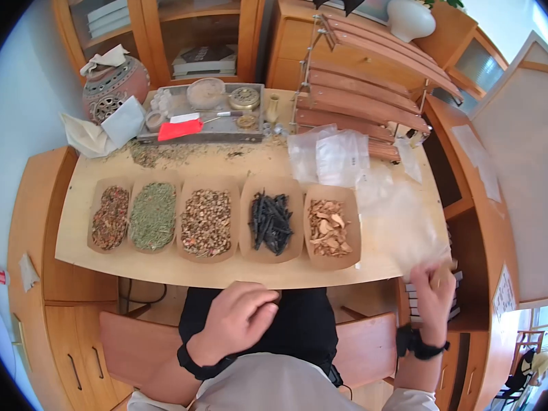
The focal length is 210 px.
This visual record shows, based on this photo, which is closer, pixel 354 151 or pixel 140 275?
pixel 140 275

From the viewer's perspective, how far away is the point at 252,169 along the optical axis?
0.459 metres

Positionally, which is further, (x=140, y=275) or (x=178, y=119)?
(x=178, y=119)

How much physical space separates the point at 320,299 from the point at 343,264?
28.3 centimetres

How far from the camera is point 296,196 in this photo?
0.427m

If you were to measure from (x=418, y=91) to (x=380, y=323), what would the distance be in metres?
0.788

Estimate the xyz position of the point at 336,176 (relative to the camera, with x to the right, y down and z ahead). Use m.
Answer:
(0.135, -0.063, 0.438)

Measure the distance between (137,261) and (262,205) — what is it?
28.1cm

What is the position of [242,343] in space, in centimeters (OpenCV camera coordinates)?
(-4.5, 18.8, 24.3)

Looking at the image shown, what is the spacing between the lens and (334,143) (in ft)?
1.416

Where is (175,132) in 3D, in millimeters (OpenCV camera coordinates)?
(-217, -158, 408)

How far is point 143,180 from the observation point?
0.399 meters

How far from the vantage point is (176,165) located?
0.438 meters

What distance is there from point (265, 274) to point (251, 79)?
70.0 cm

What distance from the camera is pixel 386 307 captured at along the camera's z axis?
1055 millimetres

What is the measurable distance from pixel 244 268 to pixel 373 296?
1147 mm

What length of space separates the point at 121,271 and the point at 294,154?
0.443 meters

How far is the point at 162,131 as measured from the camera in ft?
1.308

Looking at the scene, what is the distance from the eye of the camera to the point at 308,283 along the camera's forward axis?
38.5 centimetres

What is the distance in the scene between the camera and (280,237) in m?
0.407
